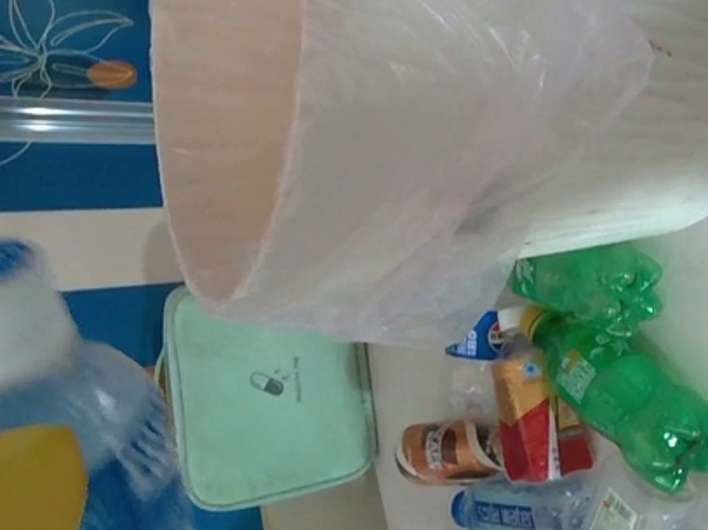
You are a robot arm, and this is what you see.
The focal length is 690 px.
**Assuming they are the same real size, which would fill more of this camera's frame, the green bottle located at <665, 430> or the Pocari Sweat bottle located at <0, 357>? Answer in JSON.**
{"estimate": "the Pocari Sweat bottle"}

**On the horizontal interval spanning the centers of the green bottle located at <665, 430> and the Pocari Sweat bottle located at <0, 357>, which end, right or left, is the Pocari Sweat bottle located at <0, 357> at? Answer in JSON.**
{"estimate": "left"}

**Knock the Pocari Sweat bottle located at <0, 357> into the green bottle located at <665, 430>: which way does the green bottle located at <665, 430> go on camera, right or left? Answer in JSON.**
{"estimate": "right"}

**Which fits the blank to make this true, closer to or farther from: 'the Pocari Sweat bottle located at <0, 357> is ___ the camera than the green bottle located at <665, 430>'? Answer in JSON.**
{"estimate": "closer to"}

